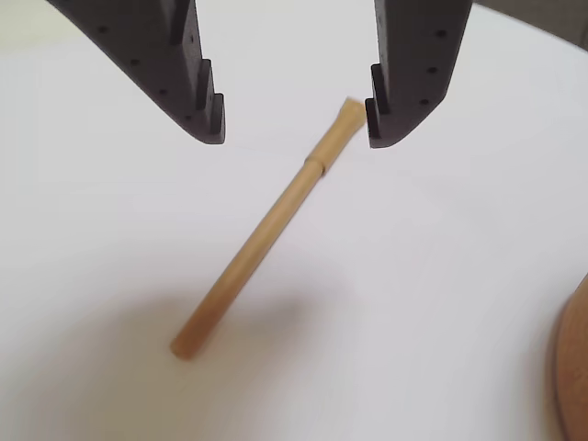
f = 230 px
Operator: How long would a straight line from the surface at [436, 268] to the surface at [265, 194] be (m)?
Robot: 0.17 m
Operator: How long would a straight line from the surface at [339, 186] to the surface at [365, 148] be (m)?
Robot: 0.05 m
Operator: How long would a straight line from the surface at [409, 398] to the surface at [190, 367] be (m)?
Robot: 0.18 m
Operator: How far back from the lens is the surface at [365, 148] (m)?
Robot: 0.22 m
